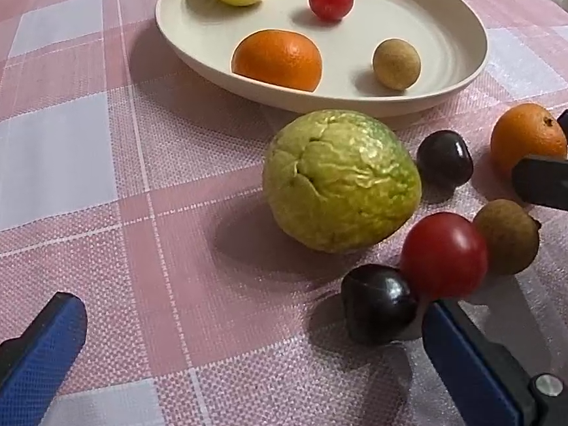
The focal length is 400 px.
Query: Which way should the wide cream plate near (x=400, y=2) slide to reach the farther side edge of the photo, right or left?
Result: left
Query: Discarding the one that sits lower in the picture, which of the mottled green fruit near (x=342, y=181) or the red tomato near (x=444, y=249) is kept?
Result: the mottled green fruit
Query: In an unmirrored copy of the camera image, which side of the mottled green fruit near (x=342, y=181) would the red tomato near (x=444, y=249) appear on: right or left?
Result: right
Query: With y measured upward from the image's bottom edge, which of the mottled green fruit near (x=342, y=181) or the red tomato near (x=444, y=249) comes first when sorting by y descending?
Result: the mottled green fruit
Query: Pushing the red tomato near (x=444, y=249) over toward the mottled green fruit near (x=342, y=181): right or left, camera view?
Result: left
